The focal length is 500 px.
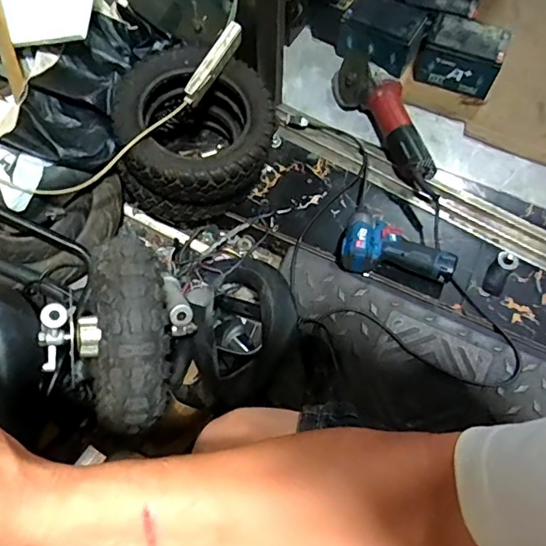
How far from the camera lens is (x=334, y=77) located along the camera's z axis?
1058mm

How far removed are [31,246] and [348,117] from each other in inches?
25.59

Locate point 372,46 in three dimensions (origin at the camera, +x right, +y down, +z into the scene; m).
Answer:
(0.205, -0.469, 1.039)

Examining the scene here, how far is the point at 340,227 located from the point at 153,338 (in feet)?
1.463

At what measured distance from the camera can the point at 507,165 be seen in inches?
38.58

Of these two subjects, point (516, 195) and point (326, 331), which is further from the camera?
point (516, 195)

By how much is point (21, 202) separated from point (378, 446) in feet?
2.432

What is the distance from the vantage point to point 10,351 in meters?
0.725

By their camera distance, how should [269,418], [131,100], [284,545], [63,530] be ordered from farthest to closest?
[131,100] → [269,418] → [284,545] → [63,530]

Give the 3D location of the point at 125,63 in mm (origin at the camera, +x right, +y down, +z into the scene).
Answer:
(-256, -363, 867)

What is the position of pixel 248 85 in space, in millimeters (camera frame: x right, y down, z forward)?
(-40, -308, 823)

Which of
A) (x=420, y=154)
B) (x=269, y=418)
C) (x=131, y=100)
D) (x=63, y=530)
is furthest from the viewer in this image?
(x=420, y=154)

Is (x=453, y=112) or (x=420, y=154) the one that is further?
(x=453, y=112)

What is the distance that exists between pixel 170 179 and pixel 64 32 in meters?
0.298

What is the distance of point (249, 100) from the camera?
0.839 m

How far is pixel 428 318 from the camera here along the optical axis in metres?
0.856

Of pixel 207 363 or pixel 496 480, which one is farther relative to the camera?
pixel 207 363

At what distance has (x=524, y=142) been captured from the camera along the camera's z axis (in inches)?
40.89

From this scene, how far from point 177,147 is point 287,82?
0.903 ft

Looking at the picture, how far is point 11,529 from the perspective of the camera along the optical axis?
0.245 m

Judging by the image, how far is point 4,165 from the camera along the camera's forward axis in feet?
2.751

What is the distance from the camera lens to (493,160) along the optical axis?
3.196ft

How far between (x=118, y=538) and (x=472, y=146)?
95.5 centimetres
